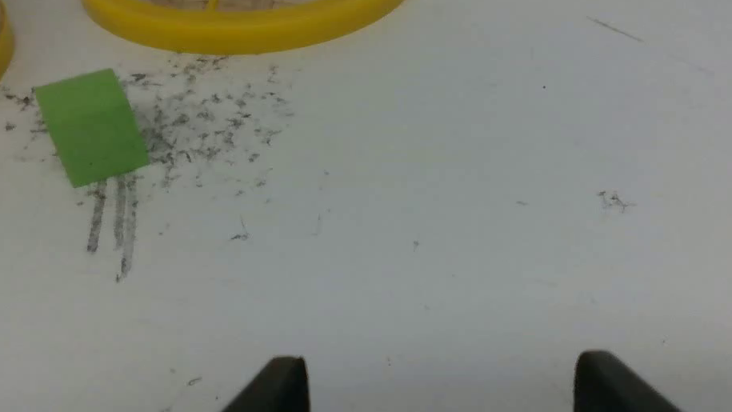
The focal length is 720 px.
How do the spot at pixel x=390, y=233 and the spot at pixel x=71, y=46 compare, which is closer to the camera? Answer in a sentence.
That would be the spot at pixel x=390, y=233.
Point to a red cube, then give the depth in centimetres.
I can't tell, because I don't see any red cube.
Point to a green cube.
x=90, y=126
